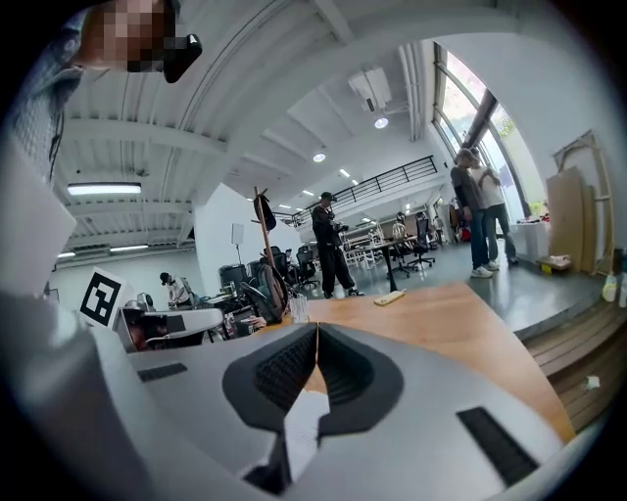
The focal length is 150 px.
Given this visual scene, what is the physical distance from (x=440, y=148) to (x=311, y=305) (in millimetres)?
5811

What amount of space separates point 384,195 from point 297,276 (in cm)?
454.1

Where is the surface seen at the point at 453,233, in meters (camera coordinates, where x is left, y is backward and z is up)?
(-4.480, -3.843, 0.571)

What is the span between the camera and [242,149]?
60.10 inches

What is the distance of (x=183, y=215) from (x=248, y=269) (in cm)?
211.9

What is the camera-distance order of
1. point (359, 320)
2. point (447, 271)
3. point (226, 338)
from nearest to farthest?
point (359, 320) → point (226, 338) → point (447, 271)

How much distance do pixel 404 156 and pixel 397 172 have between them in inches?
27.54

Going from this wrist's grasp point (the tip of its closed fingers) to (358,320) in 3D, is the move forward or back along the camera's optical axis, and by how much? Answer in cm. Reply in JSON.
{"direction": "forward", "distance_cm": 47.3}

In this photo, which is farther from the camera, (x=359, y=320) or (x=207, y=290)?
(x=207, y=290)

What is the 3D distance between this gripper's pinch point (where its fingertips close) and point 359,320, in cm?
56.0

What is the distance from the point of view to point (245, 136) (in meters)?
1.39

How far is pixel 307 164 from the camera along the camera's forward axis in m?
5.62

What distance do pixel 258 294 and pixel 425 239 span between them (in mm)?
3060

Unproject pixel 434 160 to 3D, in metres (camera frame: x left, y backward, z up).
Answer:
(-4.177, -3.956, 3.207)

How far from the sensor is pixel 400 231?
1.57 meters

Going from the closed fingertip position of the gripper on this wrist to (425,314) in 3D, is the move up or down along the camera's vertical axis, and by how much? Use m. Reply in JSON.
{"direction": "down", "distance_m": 0.181}

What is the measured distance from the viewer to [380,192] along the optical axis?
5.37 metres

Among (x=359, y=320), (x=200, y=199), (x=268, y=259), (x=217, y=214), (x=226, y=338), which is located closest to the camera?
(x=359, y=320)

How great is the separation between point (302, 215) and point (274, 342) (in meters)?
7.24

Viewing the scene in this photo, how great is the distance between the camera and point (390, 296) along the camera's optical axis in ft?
2.38

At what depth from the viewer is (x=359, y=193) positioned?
19.309 ft

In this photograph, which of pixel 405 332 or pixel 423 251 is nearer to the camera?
pixel 405 332

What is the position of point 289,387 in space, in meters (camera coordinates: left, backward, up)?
(0.016, -0.068, -0.081)

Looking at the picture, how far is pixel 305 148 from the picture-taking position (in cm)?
468.2

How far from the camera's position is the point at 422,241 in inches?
100.36

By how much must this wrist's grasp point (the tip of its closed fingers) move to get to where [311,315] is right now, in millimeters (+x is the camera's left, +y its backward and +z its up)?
(28, -665, -305)

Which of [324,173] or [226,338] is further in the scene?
[324,173]
